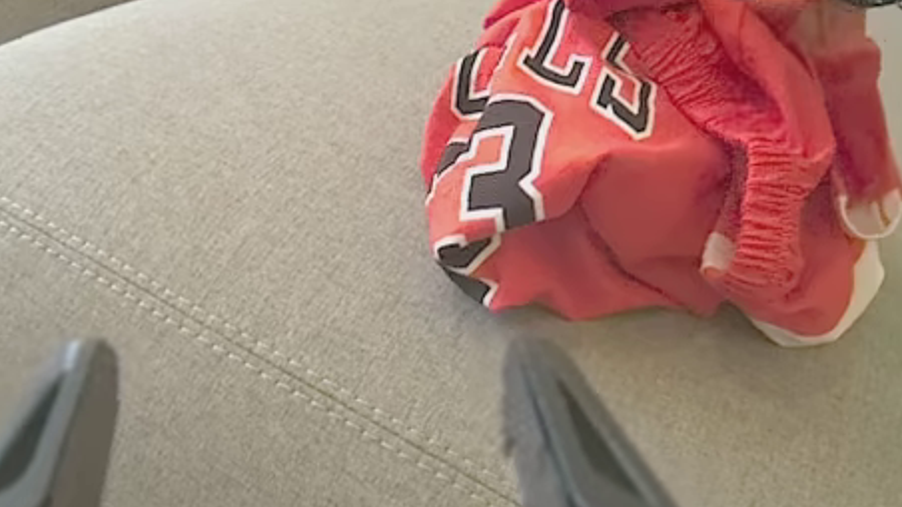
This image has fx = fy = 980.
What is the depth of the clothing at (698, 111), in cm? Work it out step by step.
Real size ≈ 15.7 cm
Endpoints: (442, 83), (886, 133)
Size in pixels = √((886 - 442)² + (133 - 83)²) = 447 px
Distance = focal length · real size / size in pixels = 980 · 15.7 / 447 = 34.4 cm
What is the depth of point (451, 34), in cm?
52.3
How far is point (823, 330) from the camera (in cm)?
34.7
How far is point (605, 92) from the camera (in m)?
0.334
